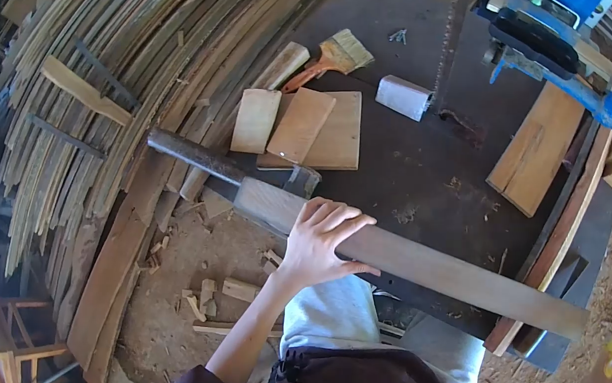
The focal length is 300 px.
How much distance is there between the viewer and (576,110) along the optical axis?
43.0cm

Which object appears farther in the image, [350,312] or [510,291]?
[350,312]

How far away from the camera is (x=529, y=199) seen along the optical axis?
1.368 feet

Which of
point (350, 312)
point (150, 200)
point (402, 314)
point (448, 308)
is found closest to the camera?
point (448, 308)

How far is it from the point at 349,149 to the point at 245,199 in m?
0.187

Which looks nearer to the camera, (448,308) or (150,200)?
(448,308)

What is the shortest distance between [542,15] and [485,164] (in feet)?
0.983

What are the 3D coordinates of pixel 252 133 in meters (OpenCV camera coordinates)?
(-0.097, -0.102, 0.523)

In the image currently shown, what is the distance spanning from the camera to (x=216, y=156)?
0.514 m

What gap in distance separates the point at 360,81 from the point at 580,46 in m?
0.567

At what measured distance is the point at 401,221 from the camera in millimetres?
476

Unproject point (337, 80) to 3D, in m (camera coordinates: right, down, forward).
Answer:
(0.054, -0.215, 0.560)

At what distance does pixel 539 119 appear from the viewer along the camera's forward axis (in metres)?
0.451

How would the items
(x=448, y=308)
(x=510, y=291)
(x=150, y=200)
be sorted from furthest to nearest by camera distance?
1. (x=150, y=200)
2. (x=448, y=308)
3. (x=510, y=291)

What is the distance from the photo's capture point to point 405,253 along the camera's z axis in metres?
0.388

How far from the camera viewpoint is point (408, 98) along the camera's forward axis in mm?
494

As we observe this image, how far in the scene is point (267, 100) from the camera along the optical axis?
1.671 ft

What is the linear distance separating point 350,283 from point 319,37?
0.486 m

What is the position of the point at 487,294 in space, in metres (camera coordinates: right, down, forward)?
(0.252, 0.144, 0.352)

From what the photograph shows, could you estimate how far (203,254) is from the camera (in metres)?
1.348

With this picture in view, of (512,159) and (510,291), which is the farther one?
(512,159)

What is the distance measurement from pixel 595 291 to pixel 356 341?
1.360 metres

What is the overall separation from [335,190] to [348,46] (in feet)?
0.964
